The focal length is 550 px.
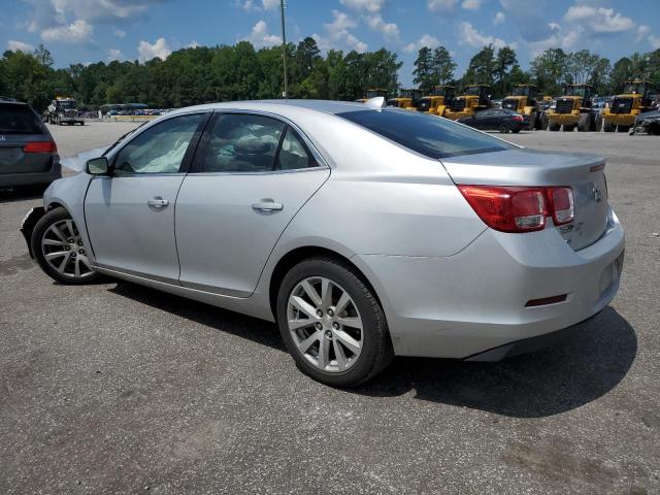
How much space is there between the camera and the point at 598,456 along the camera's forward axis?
8.03ft

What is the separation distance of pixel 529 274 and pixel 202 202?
202 centimetres

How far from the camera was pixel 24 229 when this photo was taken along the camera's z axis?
5.03 m

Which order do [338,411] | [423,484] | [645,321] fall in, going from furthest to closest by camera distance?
1. [645,321]
2. [338,411]
3. [423,484]

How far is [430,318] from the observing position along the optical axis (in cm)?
265

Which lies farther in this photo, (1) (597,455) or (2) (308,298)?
(2) (308,298)

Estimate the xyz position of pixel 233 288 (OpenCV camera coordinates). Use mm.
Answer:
(-602, 254, 3434)

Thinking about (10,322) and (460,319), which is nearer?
(460,319)

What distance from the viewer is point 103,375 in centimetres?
329

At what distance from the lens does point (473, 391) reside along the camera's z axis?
3.03 metres

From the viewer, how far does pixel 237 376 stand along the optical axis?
325cm

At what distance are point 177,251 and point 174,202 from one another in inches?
12.9

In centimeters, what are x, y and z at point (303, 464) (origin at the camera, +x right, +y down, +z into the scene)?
(-12, 97, 245)

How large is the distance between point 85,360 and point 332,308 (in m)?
1.70

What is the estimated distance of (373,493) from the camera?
7.41ft

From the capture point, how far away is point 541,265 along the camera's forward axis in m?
2.47

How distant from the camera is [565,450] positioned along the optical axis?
2498 millimetres

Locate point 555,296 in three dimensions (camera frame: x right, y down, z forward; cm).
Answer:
(104, 23, 254)

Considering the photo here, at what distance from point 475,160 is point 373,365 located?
1179 mm

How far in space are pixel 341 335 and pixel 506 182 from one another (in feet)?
3.80

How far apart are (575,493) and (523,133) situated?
3074 centimetres

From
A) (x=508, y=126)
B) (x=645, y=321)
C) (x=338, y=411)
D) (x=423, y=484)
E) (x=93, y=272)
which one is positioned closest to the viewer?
(x=423, y=484)

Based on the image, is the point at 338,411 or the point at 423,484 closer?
the point at 423,484
